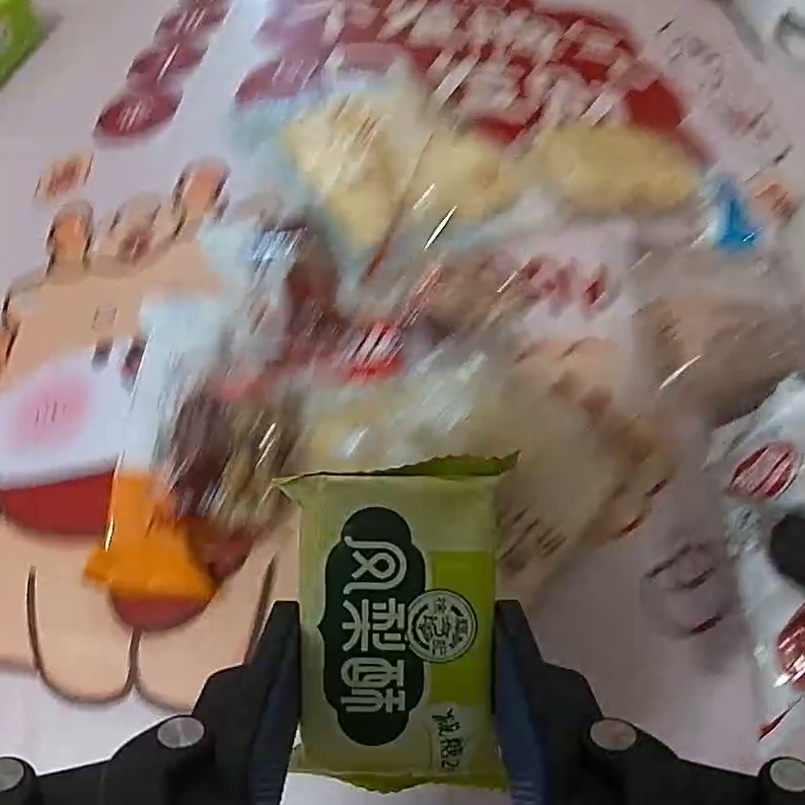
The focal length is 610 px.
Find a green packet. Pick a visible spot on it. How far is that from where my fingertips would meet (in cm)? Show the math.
Where the fingertips would meet: pixel (385, 625), depth ≈ 13.1 cm
Green packet: pixel (399, 548), depth ≈ 10.4 cm
Forward = object depth − fingertip depth = 10.4 − 13.1 = -2.7 cm
Right of the fingertips ≈ 0.2 cm
Down from the fingertips ≈ -2.1 cm
Total distance = √(forward² + right² + down²) = √((-2.7)² + 0.2² + (-2.1)²) = 3.4 cm
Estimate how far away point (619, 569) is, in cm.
21.0
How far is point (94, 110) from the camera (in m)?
0.288
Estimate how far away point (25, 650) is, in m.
0.185
